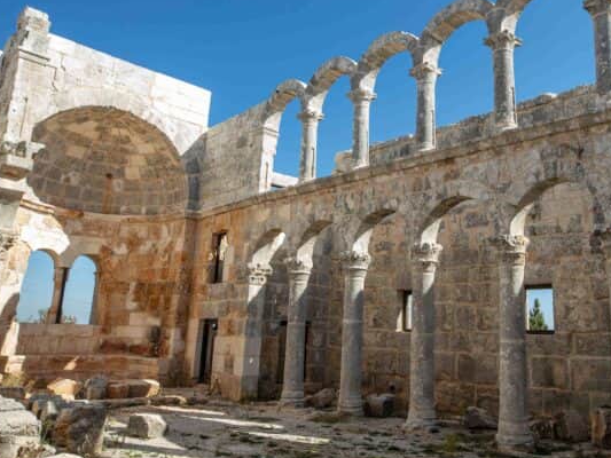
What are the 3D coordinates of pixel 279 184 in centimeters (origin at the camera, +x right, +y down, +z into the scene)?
(-66, -127, 1605)

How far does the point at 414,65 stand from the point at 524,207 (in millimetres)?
3608

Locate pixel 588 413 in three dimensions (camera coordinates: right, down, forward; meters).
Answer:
(4.63, 3.02, 8.75)

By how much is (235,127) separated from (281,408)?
694 cm

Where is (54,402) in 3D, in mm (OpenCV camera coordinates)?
(-3147, 2205, 7897)

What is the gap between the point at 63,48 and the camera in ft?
43.3

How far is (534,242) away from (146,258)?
10072 millimetres

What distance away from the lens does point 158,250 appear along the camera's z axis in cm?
1550

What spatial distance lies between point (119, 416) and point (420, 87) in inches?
300

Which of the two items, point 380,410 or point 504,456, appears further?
point 380,410

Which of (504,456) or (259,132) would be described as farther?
(259,132)

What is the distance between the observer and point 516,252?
803cm

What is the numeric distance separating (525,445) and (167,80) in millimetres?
11912

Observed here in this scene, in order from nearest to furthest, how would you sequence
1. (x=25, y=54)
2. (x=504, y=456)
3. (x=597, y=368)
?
(x=504, y=456) → (x=597, y=368) → (x=25, y=54)

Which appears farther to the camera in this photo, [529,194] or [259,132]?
[259,132]

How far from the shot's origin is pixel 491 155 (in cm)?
844

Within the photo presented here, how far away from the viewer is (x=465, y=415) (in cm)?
938

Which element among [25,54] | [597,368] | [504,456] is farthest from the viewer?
[25,54]

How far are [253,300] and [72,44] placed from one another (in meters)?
7.07

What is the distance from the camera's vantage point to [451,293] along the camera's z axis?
11174 mm

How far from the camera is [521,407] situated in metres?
7.68

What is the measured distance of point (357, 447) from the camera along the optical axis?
7683 millimetres

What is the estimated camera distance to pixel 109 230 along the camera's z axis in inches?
610
